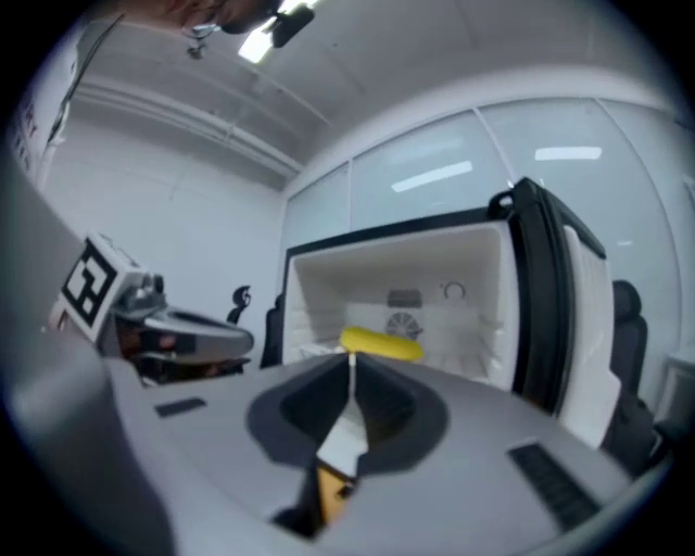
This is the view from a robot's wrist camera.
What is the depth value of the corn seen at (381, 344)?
0.8ft

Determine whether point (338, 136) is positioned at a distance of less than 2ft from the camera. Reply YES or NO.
NO

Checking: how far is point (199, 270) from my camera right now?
4.1ft

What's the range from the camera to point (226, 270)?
4.7ft

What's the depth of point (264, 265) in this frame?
5.8ft

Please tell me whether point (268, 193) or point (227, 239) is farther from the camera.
point (268, 193)

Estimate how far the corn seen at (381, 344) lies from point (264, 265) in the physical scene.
6.1ft

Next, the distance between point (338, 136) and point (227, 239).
5.5ft

